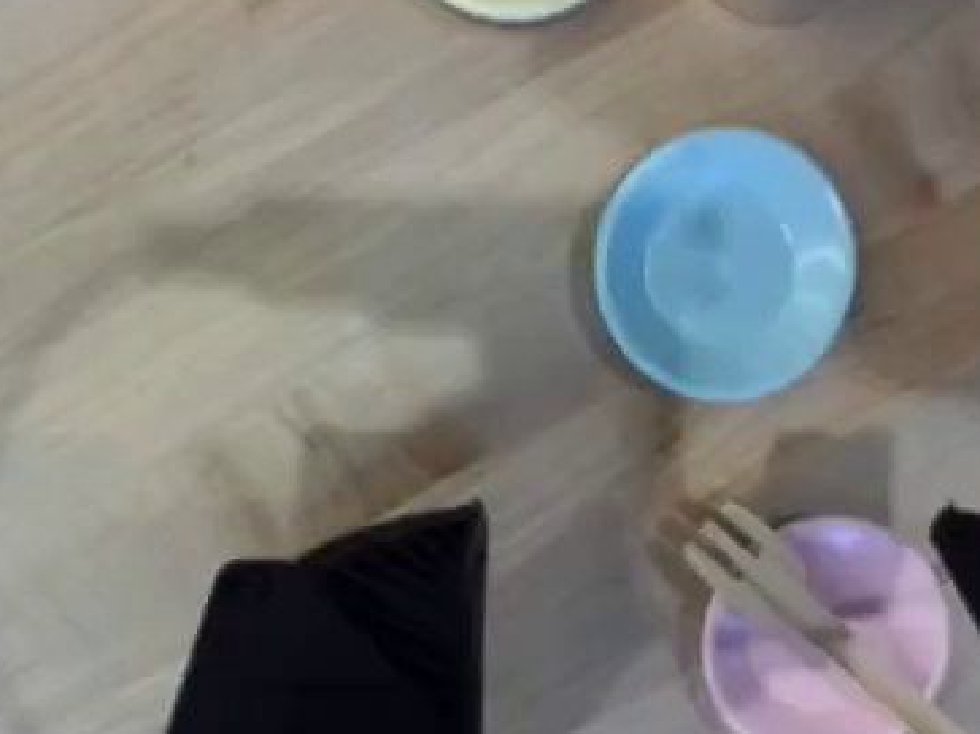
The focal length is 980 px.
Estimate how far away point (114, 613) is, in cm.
30.0
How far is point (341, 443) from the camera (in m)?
0.301
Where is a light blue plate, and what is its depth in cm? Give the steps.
Position in the image: (724, 236)
Endpoints: (724, 128), (724, 400)
Apparent span = 400 - 128 = 272 px
Physical span ≈ 8.0 cm
Depth = focal length · physical span / apparent span = 980 · 8.0 / 272 = 28.8 cm
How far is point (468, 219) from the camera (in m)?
0.297
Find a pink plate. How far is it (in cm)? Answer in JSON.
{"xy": [789, 705], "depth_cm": 31.4}
